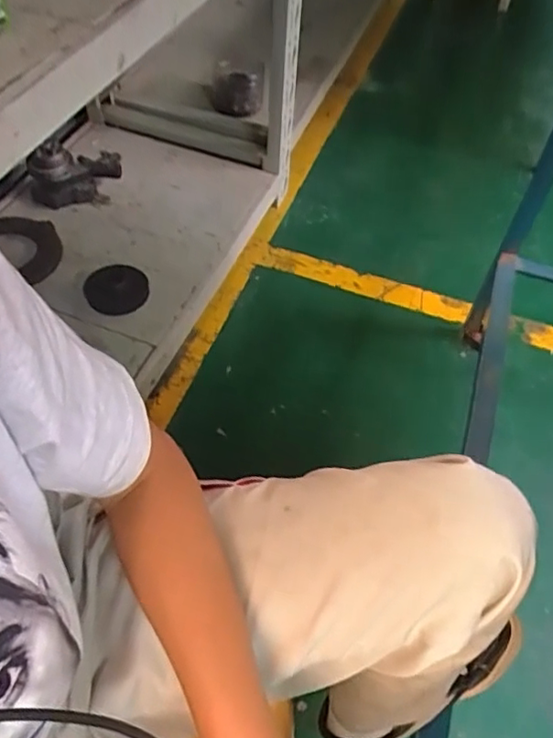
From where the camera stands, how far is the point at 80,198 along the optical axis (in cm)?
143.9

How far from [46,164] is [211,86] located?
55.5 cm

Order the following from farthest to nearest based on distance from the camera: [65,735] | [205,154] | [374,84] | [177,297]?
[374,84]
[205,154]
[177,297]
[65,735]

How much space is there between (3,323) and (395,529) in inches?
10.67

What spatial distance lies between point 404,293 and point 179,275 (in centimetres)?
52.4

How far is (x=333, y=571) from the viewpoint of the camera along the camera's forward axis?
394 mm

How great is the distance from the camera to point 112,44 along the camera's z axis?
2.412 feet

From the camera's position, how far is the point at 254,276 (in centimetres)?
143.0

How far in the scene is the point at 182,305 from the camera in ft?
4.090

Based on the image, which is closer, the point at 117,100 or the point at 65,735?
the point at 65,735

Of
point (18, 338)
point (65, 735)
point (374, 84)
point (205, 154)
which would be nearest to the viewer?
point (18, 338)

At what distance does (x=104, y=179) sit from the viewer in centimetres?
143.2

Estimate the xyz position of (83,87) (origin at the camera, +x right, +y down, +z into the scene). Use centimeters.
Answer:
(-23.5, -34.3, 71.1)

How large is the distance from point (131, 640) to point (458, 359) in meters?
1.018

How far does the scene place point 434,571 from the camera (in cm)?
37.7

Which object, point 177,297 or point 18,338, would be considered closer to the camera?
point 18,338

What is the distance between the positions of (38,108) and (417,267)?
1004 mm

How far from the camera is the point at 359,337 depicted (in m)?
1.356

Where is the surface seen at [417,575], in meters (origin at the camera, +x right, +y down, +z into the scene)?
(0.092, 0.134, 0.377)

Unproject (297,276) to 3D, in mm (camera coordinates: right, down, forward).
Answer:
(50, -224, 1410)

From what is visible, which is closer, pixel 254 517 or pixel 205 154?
pixel 254 517

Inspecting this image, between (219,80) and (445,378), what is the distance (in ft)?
3.342

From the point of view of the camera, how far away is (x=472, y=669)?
2.232 feet
